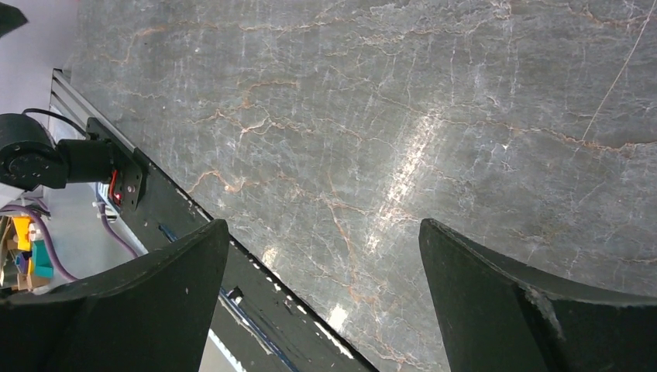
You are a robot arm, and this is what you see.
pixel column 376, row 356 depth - 26.5 cm
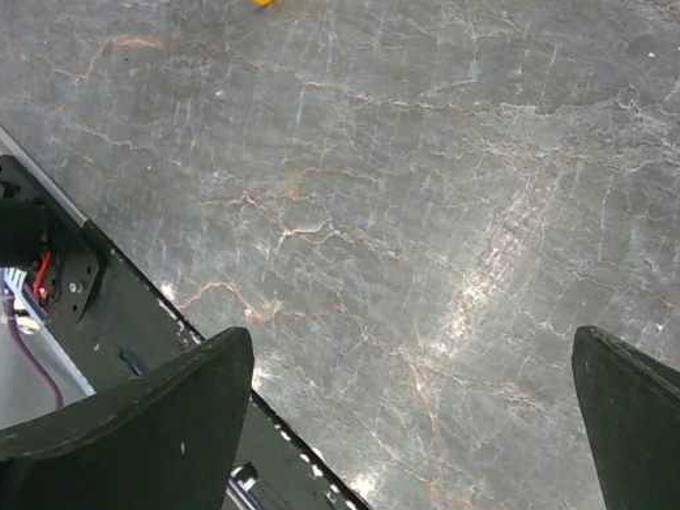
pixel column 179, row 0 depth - 46.1 cm
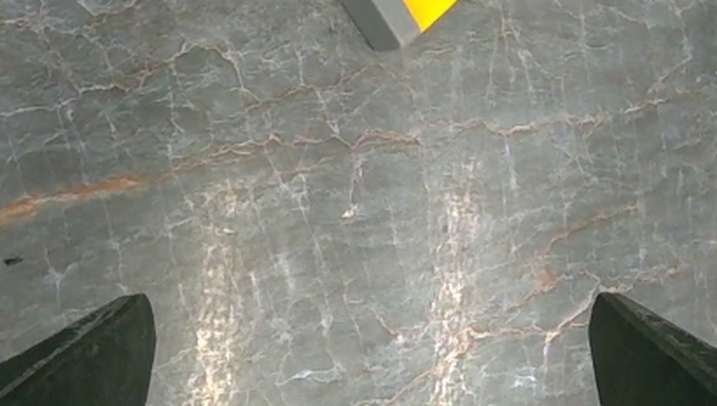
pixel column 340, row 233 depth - 29.6 cm
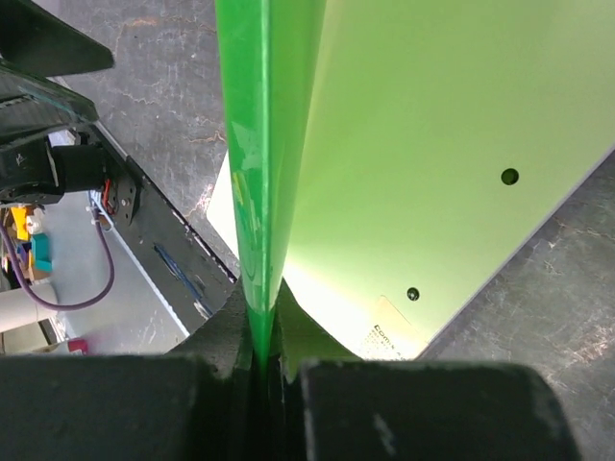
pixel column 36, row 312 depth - 81.3 cm
